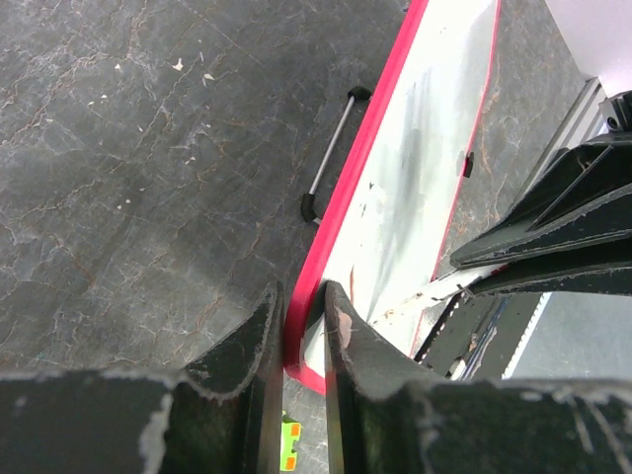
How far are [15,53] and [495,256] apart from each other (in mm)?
319

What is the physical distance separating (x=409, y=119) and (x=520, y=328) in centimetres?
44.0

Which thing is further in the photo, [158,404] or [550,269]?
[550,269]

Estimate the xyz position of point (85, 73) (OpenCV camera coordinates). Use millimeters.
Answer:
(-164, -116, 299)

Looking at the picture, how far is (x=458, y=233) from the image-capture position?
498 mm

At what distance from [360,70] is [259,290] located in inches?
9.98

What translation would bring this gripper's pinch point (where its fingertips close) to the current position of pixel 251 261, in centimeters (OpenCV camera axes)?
(-4.9, 0.1, 20.3)

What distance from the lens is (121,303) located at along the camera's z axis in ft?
0.968

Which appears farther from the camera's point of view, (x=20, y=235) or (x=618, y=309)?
(x=618, y=309)

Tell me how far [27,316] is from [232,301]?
5.44 inches

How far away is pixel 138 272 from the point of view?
0.997 ft

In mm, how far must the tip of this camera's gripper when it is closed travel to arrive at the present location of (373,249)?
45

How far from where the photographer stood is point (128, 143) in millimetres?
310

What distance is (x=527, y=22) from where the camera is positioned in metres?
0.640

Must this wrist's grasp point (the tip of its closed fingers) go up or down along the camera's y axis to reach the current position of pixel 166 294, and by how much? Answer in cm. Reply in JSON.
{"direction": "down", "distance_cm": 2.4}

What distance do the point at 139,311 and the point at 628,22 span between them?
0.814 meters

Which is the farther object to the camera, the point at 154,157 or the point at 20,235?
the point at 154,157

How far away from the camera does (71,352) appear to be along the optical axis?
0.903 ft

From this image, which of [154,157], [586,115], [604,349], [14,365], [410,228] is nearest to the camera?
[410,228]

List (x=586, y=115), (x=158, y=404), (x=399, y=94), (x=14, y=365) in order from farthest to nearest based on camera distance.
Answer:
(x=586, y=115), (x=14, y=365), (x=399, y=94), (x=158, y=404)

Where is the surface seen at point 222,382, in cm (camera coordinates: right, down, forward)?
(-1.5, 2.4, 7.0)

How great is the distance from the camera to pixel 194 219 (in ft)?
1.083

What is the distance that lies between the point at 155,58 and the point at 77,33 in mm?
54

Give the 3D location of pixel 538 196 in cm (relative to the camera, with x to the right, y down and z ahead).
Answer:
(10.2, -1.9, 19.7)

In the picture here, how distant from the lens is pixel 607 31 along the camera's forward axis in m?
0.693

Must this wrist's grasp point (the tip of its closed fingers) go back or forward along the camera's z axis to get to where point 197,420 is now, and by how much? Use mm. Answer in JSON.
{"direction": "back", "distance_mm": 109}

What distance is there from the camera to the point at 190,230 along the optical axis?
0.327 metres
